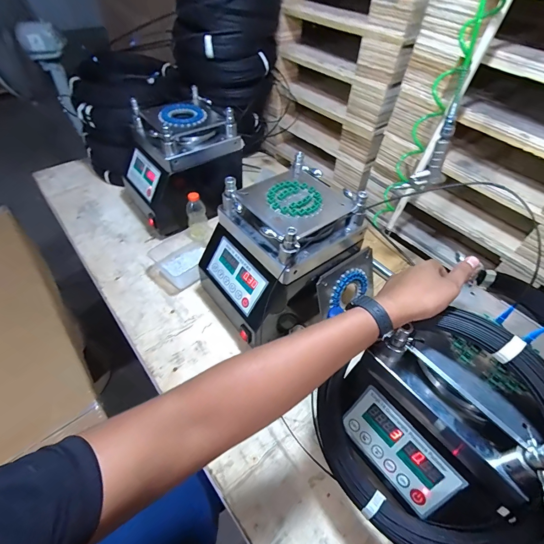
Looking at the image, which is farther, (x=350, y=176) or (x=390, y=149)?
(x=350, y=176)

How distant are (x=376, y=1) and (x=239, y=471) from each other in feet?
3.68

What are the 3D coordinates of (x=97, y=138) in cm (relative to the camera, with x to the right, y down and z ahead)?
(-56.4, -43.0, 101.8)

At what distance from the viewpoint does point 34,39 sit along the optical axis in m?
1.43

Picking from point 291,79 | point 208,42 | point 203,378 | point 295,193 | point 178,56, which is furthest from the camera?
point 291,79

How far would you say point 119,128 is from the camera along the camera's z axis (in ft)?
3.23

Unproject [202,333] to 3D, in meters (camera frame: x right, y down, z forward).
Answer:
(-0.158, 0.139, 0.713)

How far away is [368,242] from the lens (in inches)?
36.84

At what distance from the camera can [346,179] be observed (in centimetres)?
114.1

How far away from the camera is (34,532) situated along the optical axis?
0.18 m

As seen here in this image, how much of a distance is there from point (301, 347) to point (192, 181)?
675mm

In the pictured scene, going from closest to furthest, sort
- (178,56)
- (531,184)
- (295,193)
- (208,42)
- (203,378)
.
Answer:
(203,378) → (295,193) → (531,184) → (208,42) → (178,56)

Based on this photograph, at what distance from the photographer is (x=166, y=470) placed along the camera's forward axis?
0.843 feet

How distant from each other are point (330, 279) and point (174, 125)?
0.54 metres

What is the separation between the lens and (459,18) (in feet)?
2.25

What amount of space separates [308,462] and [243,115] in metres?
0.98

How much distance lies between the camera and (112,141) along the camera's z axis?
1.03 meters

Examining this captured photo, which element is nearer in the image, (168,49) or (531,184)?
(531,184)

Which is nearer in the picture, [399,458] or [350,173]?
[399,458]

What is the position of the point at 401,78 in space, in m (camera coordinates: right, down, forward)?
(0.355, -0.529, 0.860)

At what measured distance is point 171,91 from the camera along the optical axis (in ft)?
3.55

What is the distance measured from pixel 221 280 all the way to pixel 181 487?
1.260 feet

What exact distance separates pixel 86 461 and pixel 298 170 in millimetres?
613
